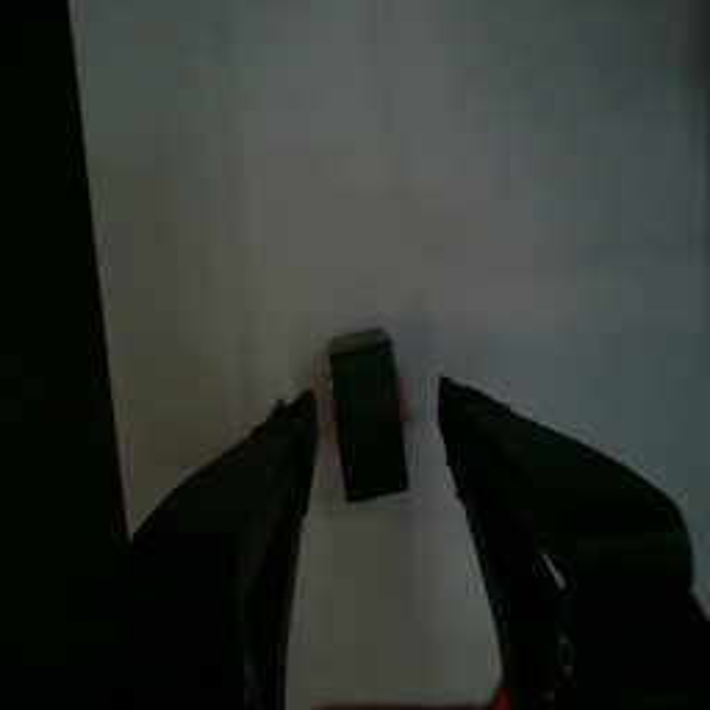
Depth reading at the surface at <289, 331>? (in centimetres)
Approx. 16.6 cm
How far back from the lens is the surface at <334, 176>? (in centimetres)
Approx. 16.1 cm
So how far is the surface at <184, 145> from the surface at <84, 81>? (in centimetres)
Approx. 3.8 cm
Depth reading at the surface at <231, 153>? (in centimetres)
Approx. 15.8 cm
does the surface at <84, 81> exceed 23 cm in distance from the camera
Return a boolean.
False
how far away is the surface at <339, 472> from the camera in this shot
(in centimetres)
Approx. 17.4 cm
